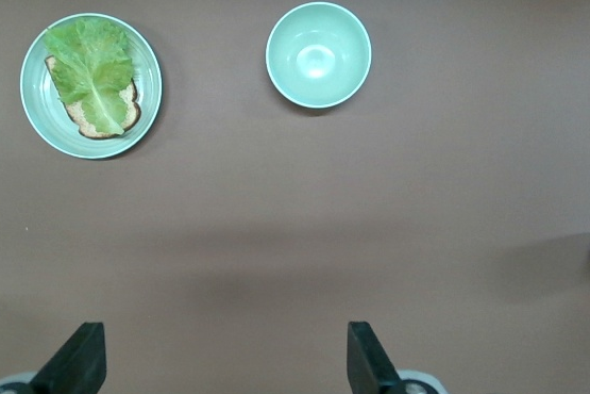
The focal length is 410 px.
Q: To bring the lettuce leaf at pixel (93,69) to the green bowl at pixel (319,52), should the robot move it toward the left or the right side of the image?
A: right
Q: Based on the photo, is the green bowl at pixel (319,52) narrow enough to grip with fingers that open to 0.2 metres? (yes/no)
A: yes
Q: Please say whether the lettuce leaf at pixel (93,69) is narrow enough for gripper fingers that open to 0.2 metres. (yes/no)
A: yes
